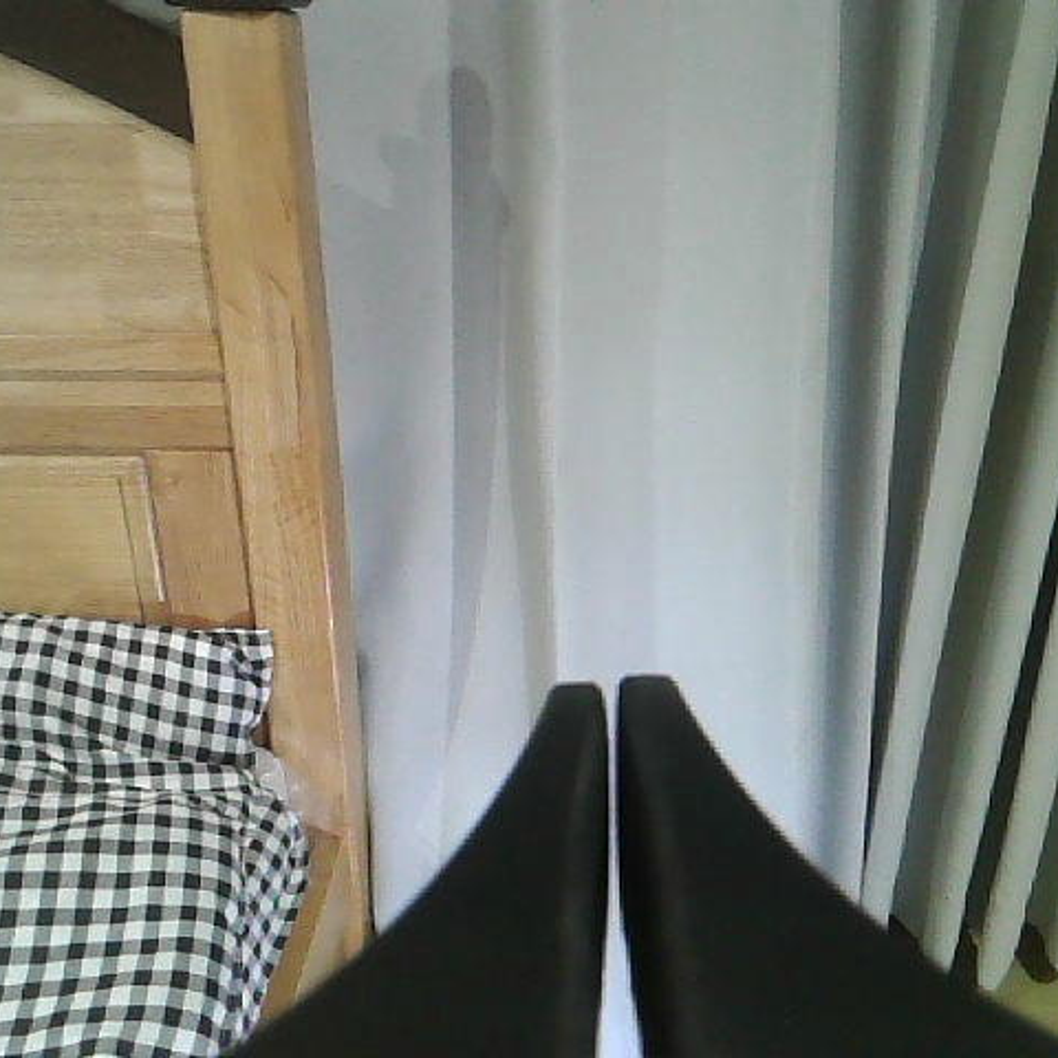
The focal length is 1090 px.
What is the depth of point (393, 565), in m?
0.940
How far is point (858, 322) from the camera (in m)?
0.968
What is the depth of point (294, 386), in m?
0.769
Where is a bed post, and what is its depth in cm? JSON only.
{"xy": [241, 49], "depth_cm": 68.1}
